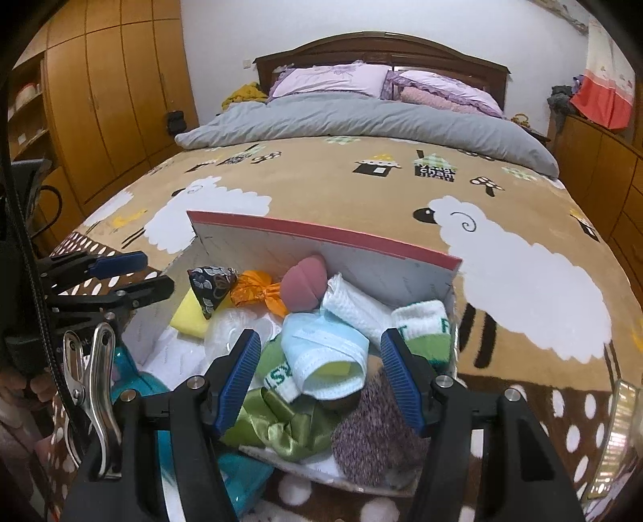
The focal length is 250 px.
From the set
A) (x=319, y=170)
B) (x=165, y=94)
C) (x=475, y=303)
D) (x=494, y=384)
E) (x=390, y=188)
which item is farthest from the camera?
(x=165, y=94)

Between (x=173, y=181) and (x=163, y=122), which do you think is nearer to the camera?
(x=173, y=181)

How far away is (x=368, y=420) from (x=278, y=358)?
0.271ft

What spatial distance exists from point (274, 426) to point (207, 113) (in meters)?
2.970

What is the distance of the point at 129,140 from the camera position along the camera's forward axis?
146.6cm

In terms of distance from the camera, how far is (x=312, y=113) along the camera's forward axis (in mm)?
815

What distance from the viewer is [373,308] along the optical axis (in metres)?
0.203

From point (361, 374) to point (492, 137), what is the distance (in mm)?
892

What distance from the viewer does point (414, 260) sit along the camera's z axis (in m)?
0.176

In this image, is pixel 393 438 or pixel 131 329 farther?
pixel 131 329

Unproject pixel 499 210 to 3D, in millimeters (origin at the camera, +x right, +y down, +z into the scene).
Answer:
(334, -112, 371)

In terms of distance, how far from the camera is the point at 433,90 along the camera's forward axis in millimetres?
996

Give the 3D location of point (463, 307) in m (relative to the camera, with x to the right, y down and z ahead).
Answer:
(0.148, 0.039, 0.228)

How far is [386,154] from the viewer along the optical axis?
0.602m

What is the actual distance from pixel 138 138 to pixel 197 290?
2.406 metres

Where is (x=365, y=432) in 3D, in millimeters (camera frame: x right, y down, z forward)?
(24, 91, 115)

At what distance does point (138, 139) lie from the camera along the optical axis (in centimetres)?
156.4

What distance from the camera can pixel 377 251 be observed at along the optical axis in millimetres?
187

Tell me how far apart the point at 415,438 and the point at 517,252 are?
0.327 m

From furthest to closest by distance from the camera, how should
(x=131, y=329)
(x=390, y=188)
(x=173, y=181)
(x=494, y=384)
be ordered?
(x=173, y=181)
(x=390, y=188)
(x=131, y=329)
(x=494, y=384)

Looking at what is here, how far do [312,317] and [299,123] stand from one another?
850 mm

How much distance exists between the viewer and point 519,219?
350mm

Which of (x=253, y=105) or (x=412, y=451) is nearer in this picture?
(x=412, y=451)
